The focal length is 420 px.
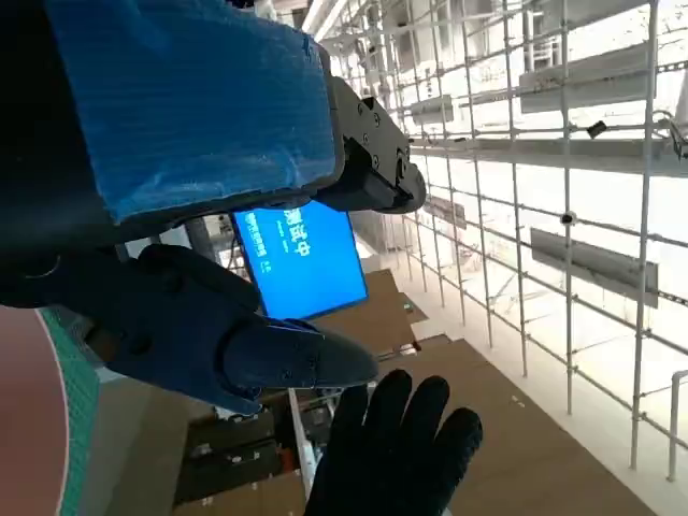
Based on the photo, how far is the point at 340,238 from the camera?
132.5 centimetres

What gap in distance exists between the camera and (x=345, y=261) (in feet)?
4.418

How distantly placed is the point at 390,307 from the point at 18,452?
13.080 ft

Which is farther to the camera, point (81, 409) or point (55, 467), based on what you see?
point (81, 409)

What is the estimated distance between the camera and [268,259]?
129.4 cm

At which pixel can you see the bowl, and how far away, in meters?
[27, 420], 0.267 meters

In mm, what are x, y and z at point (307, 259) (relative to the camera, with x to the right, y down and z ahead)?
(-108, -4, 1320)

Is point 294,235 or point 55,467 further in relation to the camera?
point 294,235

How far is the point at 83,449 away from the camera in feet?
1.474

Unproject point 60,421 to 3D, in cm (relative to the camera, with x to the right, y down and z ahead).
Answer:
(-18.4, 10.5, 27.2)

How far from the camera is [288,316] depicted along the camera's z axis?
133.8 cm

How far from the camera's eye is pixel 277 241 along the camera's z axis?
1.286m

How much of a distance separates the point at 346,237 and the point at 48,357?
1079 mm

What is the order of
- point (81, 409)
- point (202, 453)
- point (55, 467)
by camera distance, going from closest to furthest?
1. point (55, 467)
2. point (81, 409)
3. point (202, 453)

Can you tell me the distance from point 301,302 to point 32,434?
1.079m

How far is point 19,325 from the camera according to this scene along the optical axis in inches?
10.67

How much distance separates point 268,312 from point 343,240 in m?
0.326

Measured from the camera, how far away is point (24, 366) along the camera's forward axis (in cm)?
27.4
